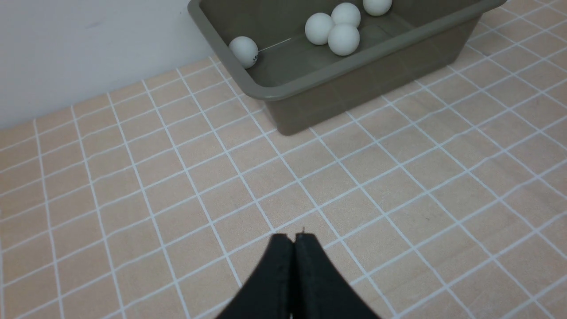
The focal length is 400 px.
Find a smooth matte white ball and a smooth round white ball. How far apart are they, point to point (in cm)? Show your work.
Smooth matte white ball: pixel (345, 14), depth: about 52.2 cm
Smooth round white ball: pixel (242, 47), depth: about 50.1 cm
Gap in the image plane: about 14.0 cm
Depth gap = 52.2 - 50.1 = 2.1 cm
Total distance = sqrt(gap in the image plane^2 + depth gap^2) = sqrt(14.0^2 + 2.1^2) = 14.2 cm
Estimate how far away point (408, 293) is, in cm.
31.5
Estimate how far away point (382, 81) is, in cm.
42.7
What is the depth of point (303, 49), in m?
0.541
